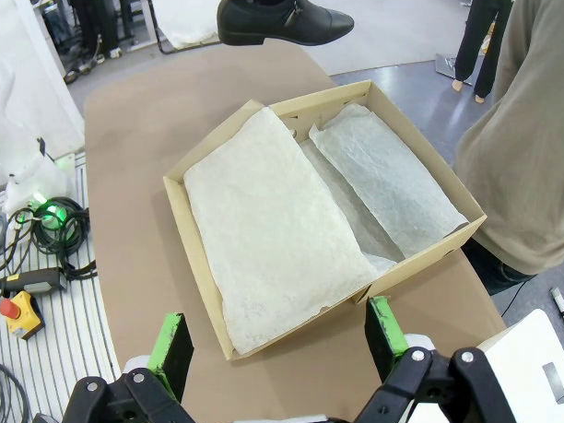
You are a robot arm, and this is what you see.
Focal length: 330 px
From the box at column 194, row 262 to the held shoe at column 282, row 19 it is 0.412 metres.
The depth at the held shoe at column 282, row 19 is 0.489 metres.
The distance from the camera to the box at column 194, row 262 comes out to 0.480 metres.
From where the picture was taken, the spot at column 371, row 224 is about 0.554 metres away.
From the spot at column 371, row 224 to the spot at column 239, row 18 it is 0.406 metres.
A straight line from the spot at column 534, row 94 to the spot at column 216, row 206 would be 0.554 metres long.
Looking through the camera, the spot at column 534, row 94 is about 0.395 metres away.
